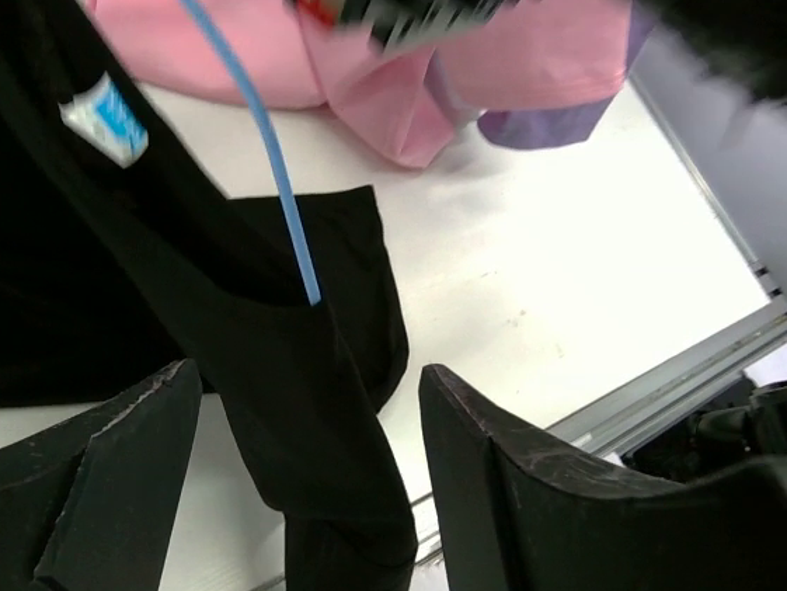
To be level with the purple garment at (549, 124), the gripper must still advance 0.34 meters.
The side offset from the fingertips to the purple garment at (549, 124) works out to 0.19 meters to the right.
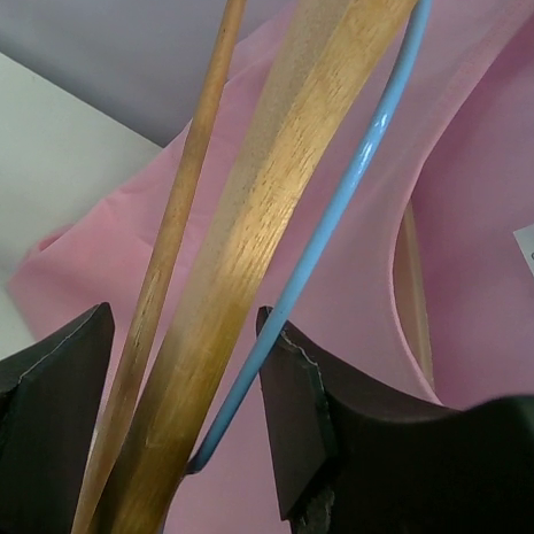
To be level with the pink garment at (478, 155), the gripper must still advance 0.08 meters.
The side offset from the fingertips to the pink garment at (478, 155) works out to 0.12 meters to the right.
